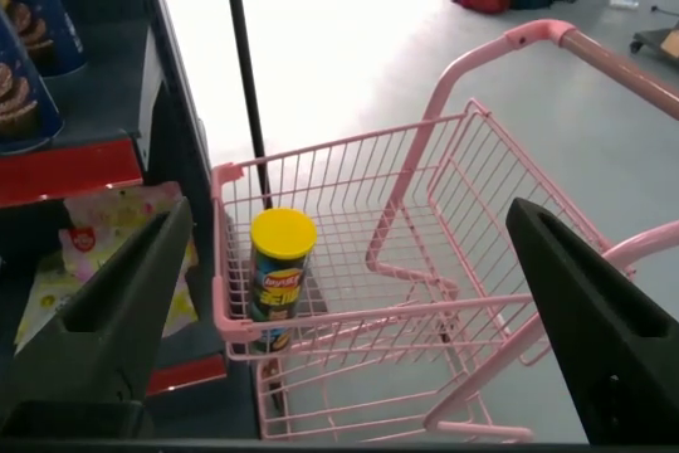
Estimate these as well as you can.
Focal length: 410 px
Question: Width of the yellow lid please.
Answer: 6.6 centimeters

